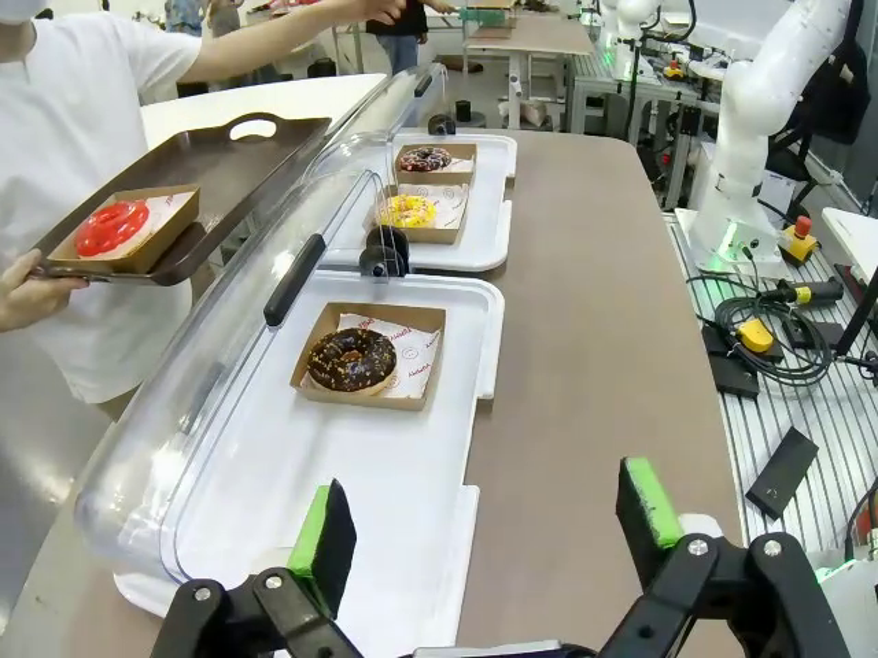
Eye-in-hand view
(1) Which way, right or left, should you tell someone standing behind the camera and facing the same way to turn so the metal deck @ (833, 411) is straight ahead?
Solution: right
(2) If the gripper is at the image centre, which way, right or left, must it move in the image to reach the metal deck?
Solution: right
